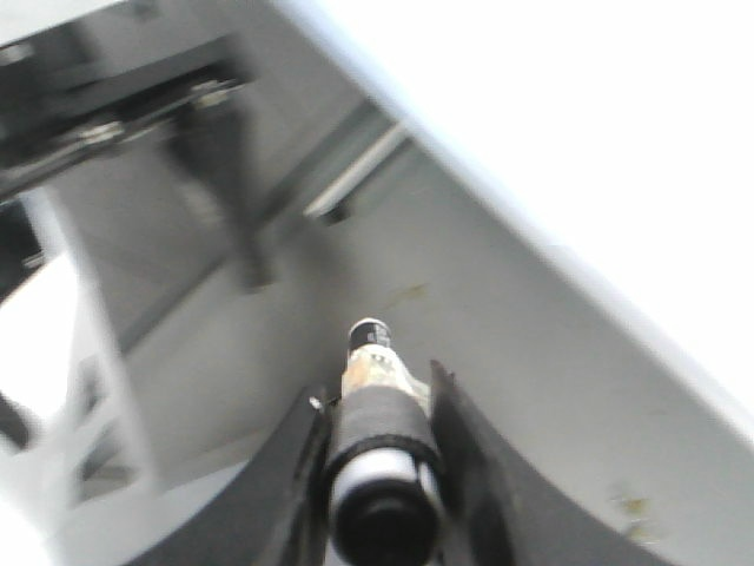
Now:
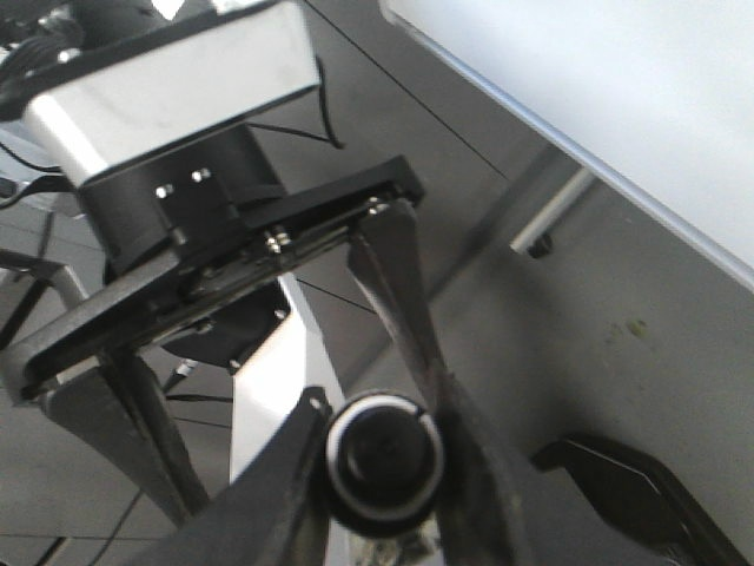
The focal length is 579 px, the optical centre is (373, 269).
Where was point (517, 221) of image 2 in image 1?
[314, 185]
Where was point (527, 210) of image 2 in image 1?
[324, 175]
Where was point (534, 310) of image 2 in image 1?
[325, 275]
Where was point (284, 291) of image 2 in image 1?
[38, 225]
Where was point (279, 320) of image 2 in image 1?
[31, 259]
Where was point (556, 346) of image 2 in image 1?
[344, 309]
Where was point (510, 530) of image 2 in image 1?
on the gripper
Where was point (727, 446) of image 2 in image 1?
[484, 398]
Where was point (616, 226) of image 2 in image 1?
[405, 198]
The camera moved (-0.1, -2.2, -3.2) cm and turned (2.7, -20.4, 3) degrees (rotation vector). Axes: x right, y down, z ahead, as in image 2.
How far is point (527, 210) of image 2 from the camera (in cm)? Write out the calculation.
Match in image 1: (324, 175)
Lens distortion: small
Without the rotation = (324, 175) rotated by (-2.7, 20.4, -3) degrees = (529, 198)
Disparity in y = 198 - 210 = -12 px
Pixels from centre = 198 - 269 = -71 px
Depth = (focal length * move down - pixels from centre * move ahead) / disparity = (579 * (-2.2) - (-71) * (-3.2)) / (-12) = (-1273.8 - 227.2) / (-12) = -1501 / (-12) = 125.1 cm
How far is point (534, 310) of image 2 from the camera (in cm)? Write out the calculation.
Match in image 1: (325, 275)
Lens distortion: small
Without the rotation = (325, 275) rotated by (-2.7, 20.4, -3) degrees = (537, 300)
Disparity in y = 300 - 310 = -10 px
Pixels from centre = 300 - 269 = 31 px
Depth = (focal length * move down - pixels from centre * move ahead) / disparity = (579 * (-2.2) - 31 * (-3.2)) / (-10) = (-1273.8 - (-99.2)) / (-10) = -1174.6 / (-10) = 117.5 cm
